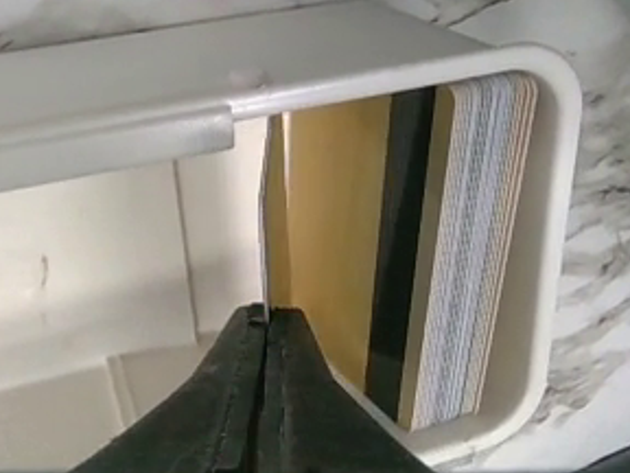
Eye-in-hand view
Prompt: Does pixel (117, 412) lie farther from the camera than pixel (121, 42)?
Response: yes

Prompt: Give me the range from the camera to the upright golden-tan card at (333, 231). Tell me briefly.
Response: 20.6 centimetres, roughly.

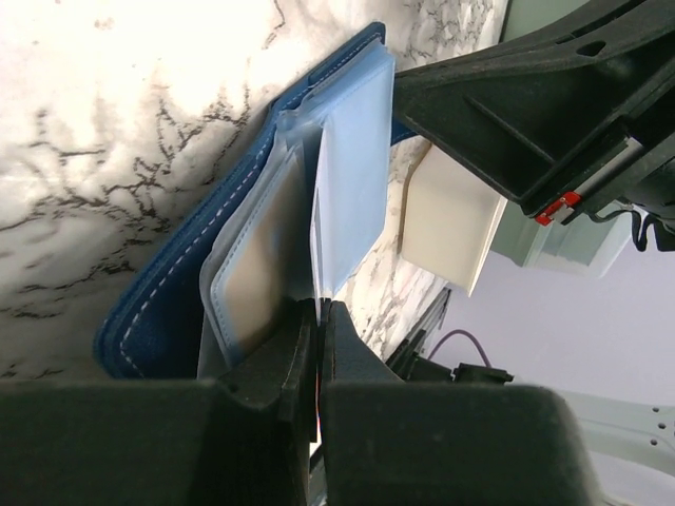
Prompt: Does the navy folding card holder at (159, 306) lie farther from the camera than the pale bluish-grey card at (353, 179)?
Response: no

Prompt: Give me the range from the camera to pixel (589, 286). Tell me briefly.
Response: 73.4 centimetres, roughly.

